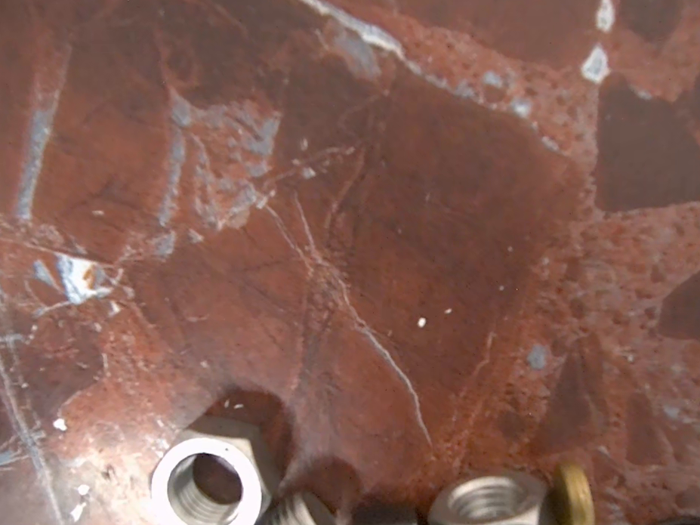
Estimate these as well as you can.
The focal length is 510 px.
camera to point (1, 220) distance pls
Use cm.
12.3 cm.
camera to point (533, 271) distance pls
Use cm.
11.1 cm.
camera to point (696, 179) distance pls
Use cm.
10.7 cm.
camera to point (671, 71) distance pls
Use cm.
10.8 cm.
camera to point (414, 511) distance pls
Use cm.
11.1 cm.
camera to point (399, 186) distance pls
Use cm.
11.4 cm.
